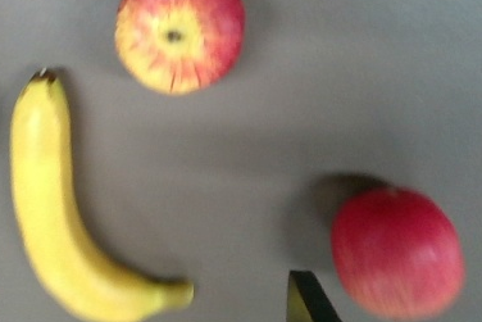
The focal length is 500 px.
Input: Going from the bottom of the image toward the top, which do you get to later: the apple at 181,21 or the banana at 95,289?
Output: the apple
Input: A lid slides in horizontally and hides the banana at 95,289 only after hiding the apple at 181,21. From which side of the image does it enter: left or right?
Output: right
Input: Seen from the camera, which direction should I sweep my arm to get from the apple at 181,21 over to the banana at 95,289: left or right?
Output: left
